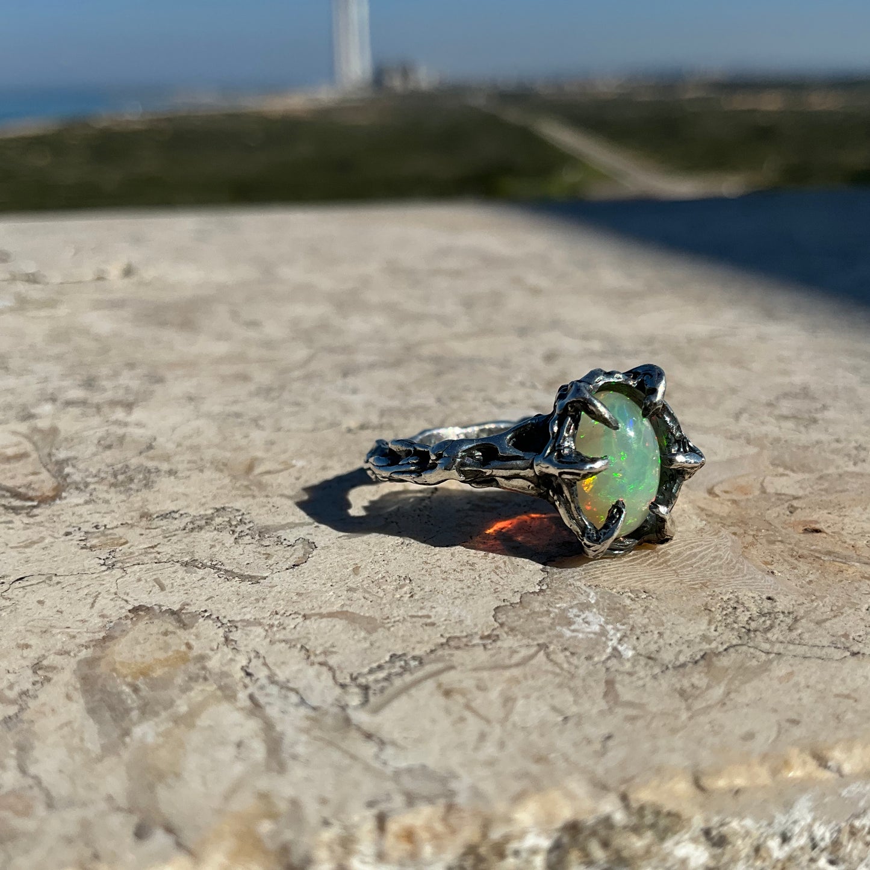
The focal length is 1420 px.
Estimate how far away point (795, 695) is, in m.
0.103
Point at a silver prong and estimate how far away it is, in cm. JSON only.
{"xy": [572, 465], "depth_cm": 11.2}
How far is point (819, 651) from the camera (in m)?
0.108
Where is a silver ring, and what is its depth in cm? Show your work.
Location: (569, 459)
Edge pixels: (368, 454), (702, 462)
Size in pixels = √((702 − 368)² + (462 − 454)²) = 334 px
Real size ≈ 2.7 cm
Depth = focal length × real size / size in pixels = 1420 × 2.7 / 334 = 11.5 cm
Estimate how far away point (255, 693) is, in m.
0.103
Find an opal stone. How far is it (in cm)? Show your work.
Location: (624, 463)
Edge pixels: (619, 393), (621, 533)
Size in pixels = √((621 − 619)² + (533 − 393)²) = 140 px
Real size ≈ 1.1 cm
Depth = focal length × real size / size in pixels = 1420 × 1.1 / 140 = 11.2 cm
